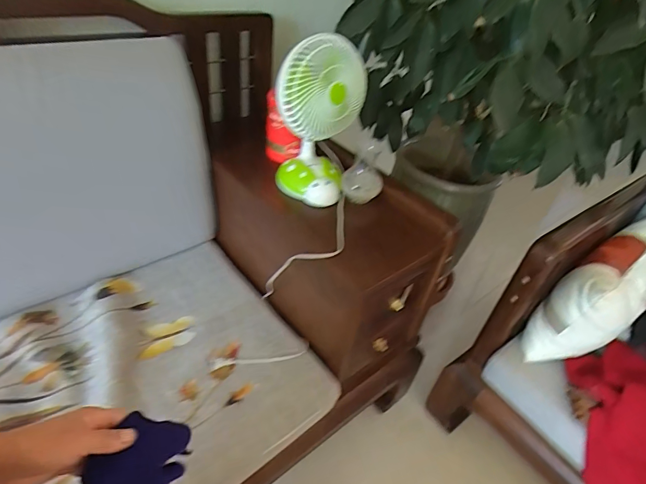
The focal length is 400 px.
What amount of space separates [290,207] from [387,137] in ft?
1.733

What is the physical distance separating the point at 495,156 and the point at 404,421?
896 mm

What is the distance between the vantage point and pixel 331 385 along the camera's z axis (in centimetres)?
90.0

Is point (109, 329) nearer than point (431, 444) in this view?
Yes

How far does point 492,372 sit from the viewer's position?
3.479 ft

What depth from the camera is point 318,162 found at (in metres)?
1.023

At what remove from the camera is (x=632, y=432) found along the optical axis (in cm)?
82.8

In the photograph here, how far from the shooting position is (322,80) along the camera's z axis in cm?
85.2

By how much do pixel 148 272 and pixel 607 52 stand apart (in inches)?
49.35

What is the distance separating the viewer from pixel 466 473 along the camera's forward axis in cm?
123.7

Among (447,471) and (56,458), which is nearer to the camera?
(56,458)

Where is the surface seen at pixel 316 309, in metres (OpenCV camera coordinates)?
(-0.015, 0.154, 0.909)

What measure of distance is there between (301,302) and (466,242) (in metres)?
0.823

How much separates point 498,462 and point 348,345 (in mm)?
739

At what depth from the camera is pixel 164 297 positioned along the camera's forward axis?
103.4 cm

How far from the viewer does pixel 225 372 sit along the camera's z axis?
885 millimetres

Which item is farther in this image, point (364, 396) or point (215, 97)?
point (215, 97)

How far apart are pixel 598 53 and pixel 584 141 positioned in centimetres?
20.0

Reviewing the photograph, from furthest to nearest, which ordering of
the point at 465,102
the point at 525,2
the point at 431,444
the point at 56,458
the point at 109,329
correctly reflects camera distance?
the point at 431,444
the point at 465,102
the point at 109,329
the point at 525,2
the point at 56,458

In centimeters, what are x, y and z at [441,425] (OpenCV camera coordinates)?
(38.0, 59.2, 128.1)

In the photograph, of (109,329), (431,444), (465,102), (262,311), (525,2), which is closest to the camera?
(525,2)

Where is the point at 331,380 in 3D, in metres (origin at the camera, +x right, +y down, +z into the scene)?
(0.020, 0.319, 0.913)

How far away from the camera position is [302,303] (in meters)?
0.949
